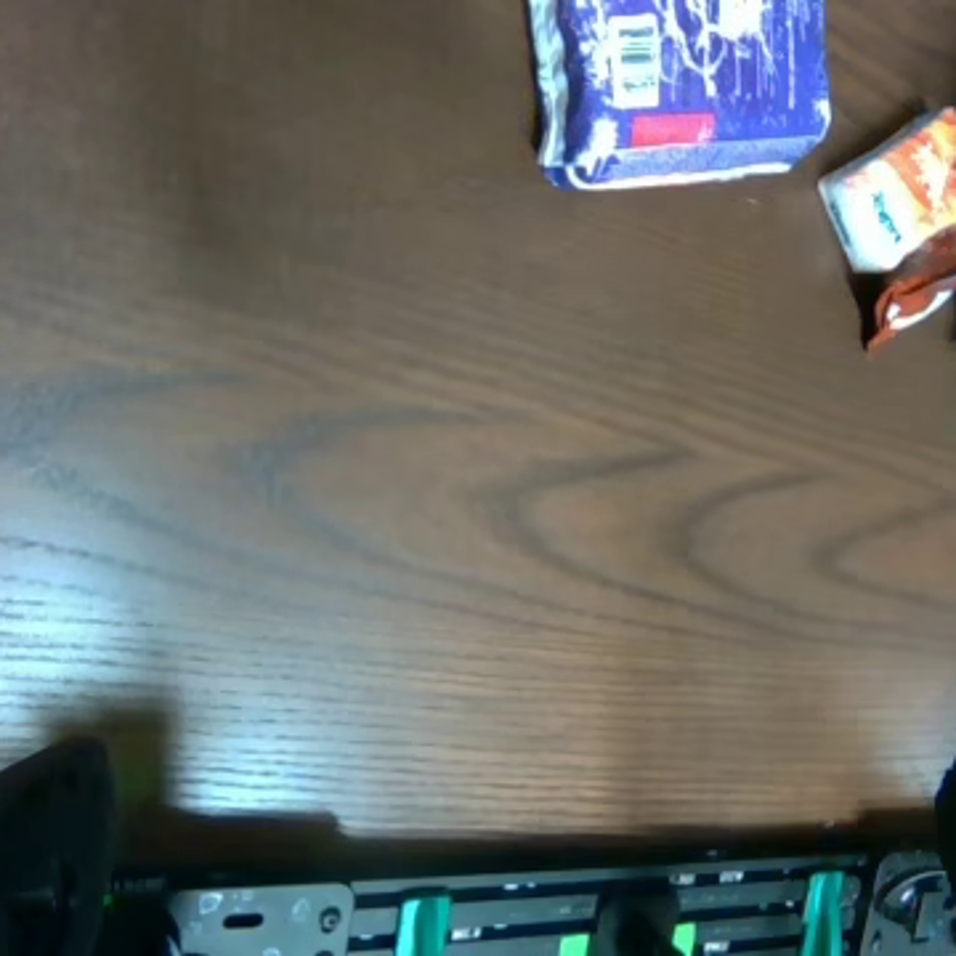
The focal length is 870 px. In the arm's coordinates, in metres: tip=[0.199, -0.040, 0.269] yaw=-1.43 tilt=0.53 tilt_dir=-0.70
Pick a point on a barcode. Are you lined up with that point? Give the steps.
Barcode: at (638, 49)
Where the gripper would land: (243, 490)
Error right in the image ≈ 0.146 m
Error up in the image ≈ 0.176 m
Image right, in the arm's axes = (cos(yaw), sin(yaw)) = (cos(-1.43), sin(-1.43)) = (0.140, -0.990)
Image up, in the arm's axes = (-sin(yaw), cos(yaw)) = (0.990, 0.140)
Move = error right × image right + error up × image up = 0.146 × (0.140, -0.990) + 0.176 × (0.990, 0.140) = (0.195, -0.120) m
Goal = tip + move = (0.199, -0.040) + (0.195, -0.120) = (0.394, -0.160) m
Length of the move = √(0.195² + (-0.120)²) = 0.229 m
Lined up (within 0.02 m)? 0.229 ≥ 0.02, so no
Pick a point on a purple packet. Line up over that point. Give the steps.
Purple packet: at (686, 83)
Where the gripper would land: (243, 490)
Error right in the image ≈ 0.168 m
Error up in the image ≈ 0.167 m
Image right, in the arm's axes = (cos(yaw), sin(yaw)) = (cos(-1.43), sin(-1.43)) = (0.140, -0.990)
Image up, in the arm's axes = (-sin(yaw), cos(yaw)) = (0.990, 0.140)
Move = error right × image right + error up × image up = 0.168 × (0.140, -0.990) + 0.167 × (0.990, 0.140) = (0.189, -0.143) m
Goal = tip + move = (0.199, -0.040) + (0.189, -0.143) = (0.388, -0.183) m
Length of the move = √(0.189² + (-0.143)²) = 0.237 m
Lined up to begin with (within 0.02 m)? 0.237 ≥ 0.02, so no
